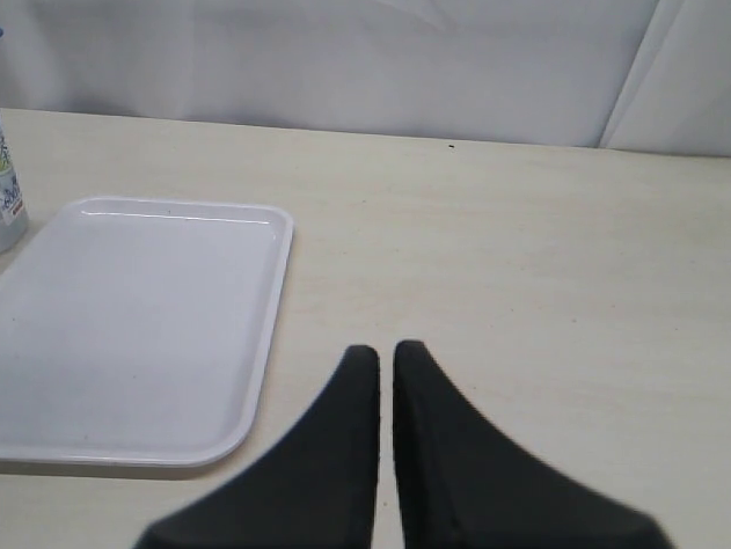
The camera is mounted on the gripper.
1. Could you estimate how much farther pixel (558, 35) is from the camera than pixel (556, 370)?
approximately 0.208 metres
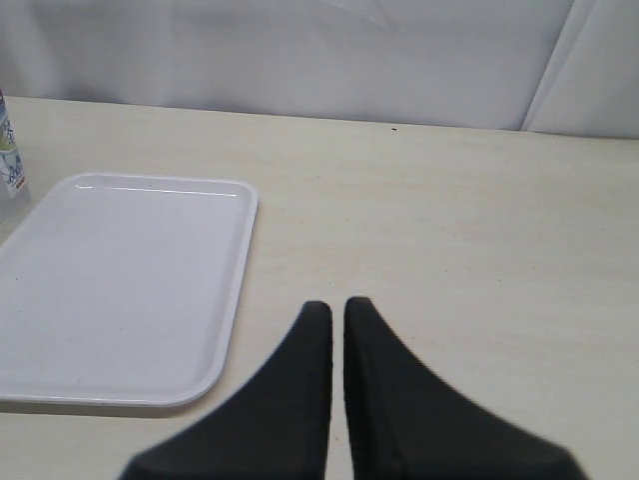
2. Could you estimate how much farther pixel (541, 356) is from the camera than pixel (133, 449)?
approximately 0.072 metres
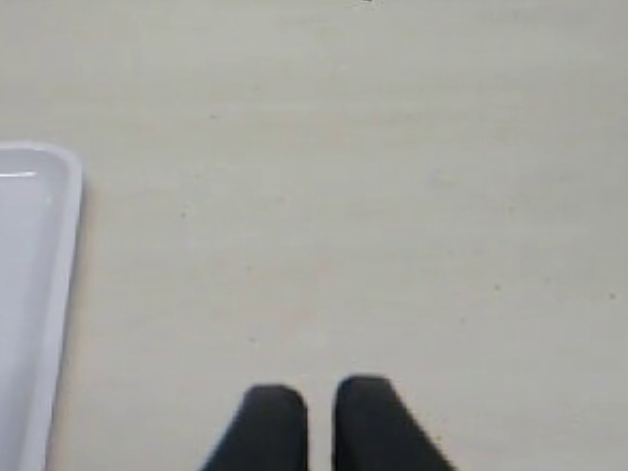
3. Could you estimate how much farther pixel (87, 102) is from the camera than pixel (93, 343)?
approximately 0.159 metres
